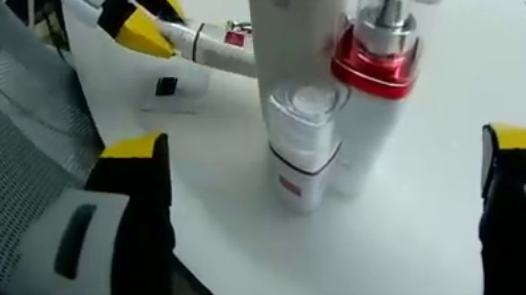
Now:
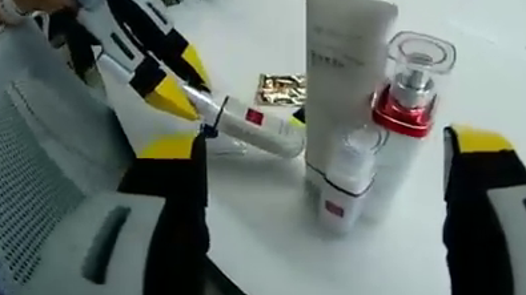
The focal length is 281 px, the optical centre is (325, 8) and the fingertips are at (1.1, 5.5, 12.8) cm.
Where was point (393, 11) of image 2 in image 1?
out of view
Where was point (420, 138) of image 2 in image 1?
[397, 100]
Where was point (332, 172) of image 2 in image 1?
[280, 142]
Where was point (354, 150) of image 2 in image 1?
[303, 116]
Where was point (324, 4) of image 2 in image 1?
out of view
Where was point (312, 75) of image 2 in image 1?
[255, 10]
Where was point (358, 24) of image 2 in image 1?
out of view
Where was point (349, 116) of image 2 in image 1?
[299, 66]
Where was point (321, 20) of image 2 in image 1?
out of view
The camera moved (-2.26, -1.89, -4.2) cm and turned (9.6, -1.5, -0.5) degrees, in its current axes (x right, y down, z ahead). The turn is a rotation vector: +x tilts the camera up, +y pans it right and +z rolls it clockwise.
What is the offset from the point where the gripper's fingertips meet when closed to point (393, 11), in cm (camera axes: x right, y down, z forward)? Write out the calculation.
Match in image 1: out of view, so can't triangulate
Depth by eye ≈ 14.5 cm
Right of the camera = (x − centre x) × depth ÷ focal length = (393 − 325) × 14.5 ÷ 281 = 3.5 cm
Down from the camera = (y − centre y) × depth ÷ focal length = (11 − 8) × 14.5 ÷ 281 = 0.2 cm
From the fingertips = (right, down, depth) − fingertips = (3.5, 0.2, 14.5) − (1.1, 5.5, 12.8) = (2.4, -5.3, 1.7) cm
Between the fingers? no
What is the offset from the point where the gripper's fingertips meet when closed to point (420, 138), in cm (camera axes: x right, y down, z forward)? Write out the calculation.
Match in image 1: (397, 100)
Lens distortion: too large to triangulate
Depth by eye ≈ 14.4 cm
Right of the camera ≈ 5.5 cm
Down from the camera ≈ 7.6 cm
From the fingertips = (right, down, depth) − fingertips = (5.5, 7.6, 14.4) − (1.1, 5.5, 12.8) = (4.4, 2.1, 1.6) cm
Between the fingers? no
